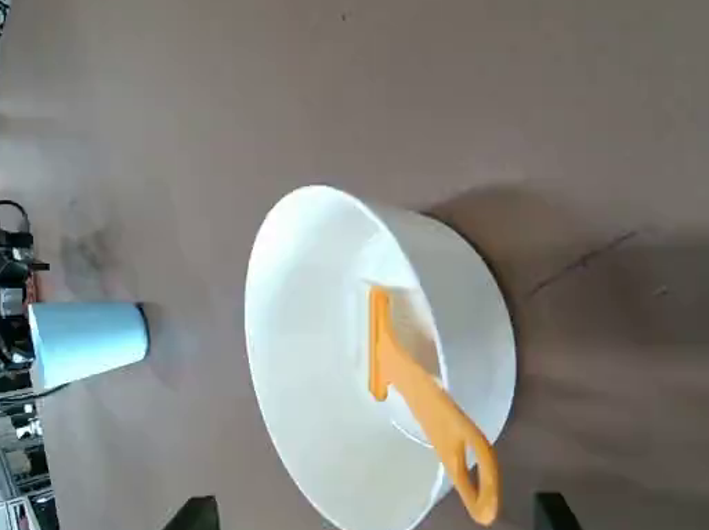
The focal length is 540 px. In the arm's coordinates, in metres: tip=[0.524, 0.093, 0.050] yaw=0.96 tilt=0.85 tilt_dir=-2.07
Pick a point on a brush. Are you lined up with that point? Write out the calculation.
Brush: pixel (423, 398)
Going straight down, the gripper lands at: (495, 444)
Gap right in the image ≈ 0.013 m (measured in the arm's xy plane; from this camera angle, the point appears left of the landing spot)
Gap up in the image ≈ 0.032 m
Image right, in the arm's axes = (cos(yaw), sin(yaw)) = (cos(0.96), sin(0.96)) = (0.574, 0.819)
Image up, in the arm's axes = (-sin(yaw), cos(yaw)) = (-0.819, 0.574)
Move = gap right * image right + gap up * image up = 0.013 * (0.574, 0.819) + 0.032 * (-0.819, 0.574) = (-0.019, 0.029) m
New position = tip + move = (0.524, 0.093) + (-0.019, 0.029) = (0.505, 0.122) m
Distance to move = sqrt((-0.019)^2 + 0.029^2) = 0.035 m
Lined up (within 0.02 m)? 0.035 >= 0.02, so no
